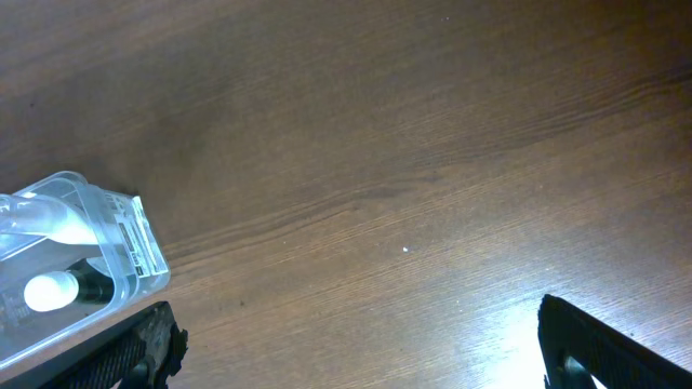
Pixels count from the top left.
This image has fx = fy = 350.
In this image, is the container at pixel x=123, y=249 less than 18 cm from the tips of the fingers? Nope.
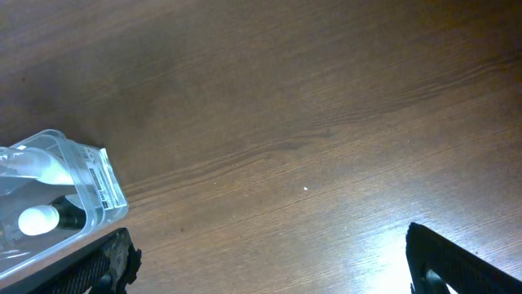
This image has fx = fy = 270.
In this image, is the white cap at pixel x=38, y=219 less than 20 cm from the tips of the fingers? Nope.
